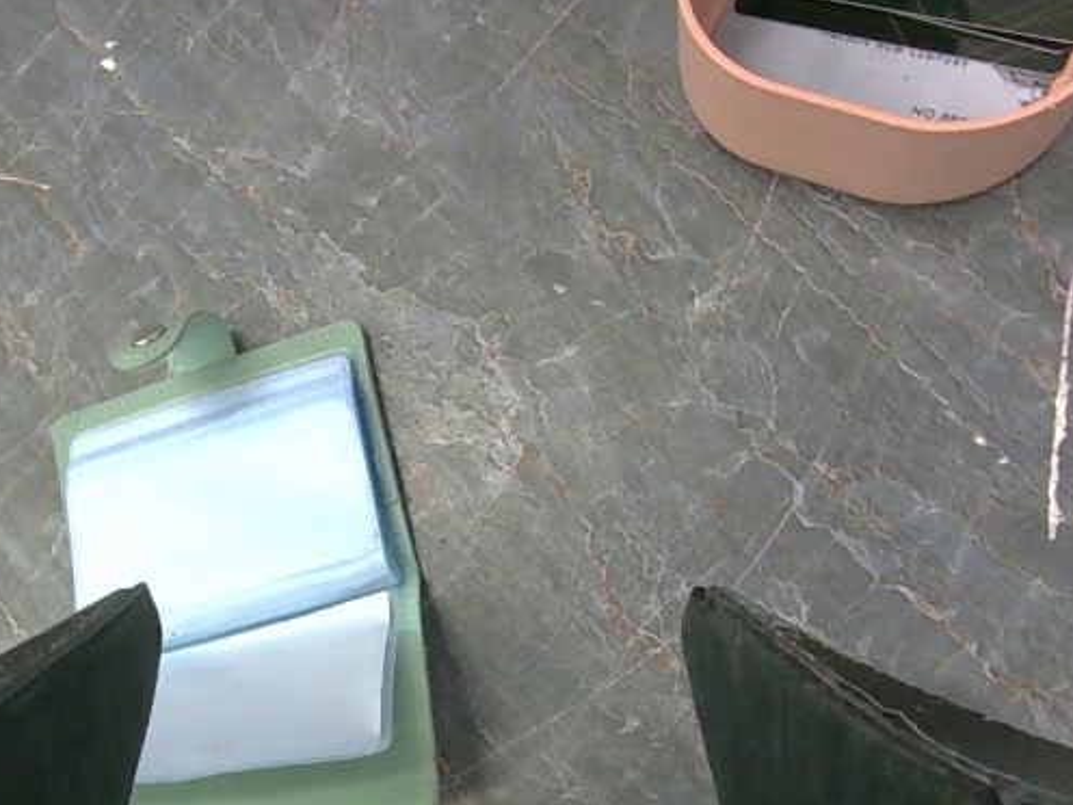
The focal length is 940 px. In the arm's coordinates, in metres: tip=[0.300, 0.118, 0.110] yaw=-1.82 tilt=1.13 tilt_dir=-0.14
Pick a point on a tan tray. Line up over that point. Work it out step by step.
Tan tray: pixel (888, 156)
Spot straight below the gripper: (509, 651)
Error right in the picture ≈ 0.097 m
Error up in the picture ≈ 0.113 m
Picture right, in the arm's axes = (cos(yaw), sin(yaw)) = (cos(-1.82), sin(-1.82)) = (-0.247, -0.969)
Picture up, in the arm's axes = (-sin(yaw), cos(yaw)) = (0.969, -0.247)
Move = error right · picture right + error up · picture up = 0.097 · (-0.247, -0.969) + 0.113 · (0.969, -0.247) = (0.086, -0.122) m
Goal = tip + move = (0.300, 0.118) + (0.086, -0.122) = (0.386, -0.004) m
Length of the move = √(0.086² + (-0.122)²) = 0.149 m
Lined up to begin with (within 0.02 m)? 0.149 ≥ 0.02, so no
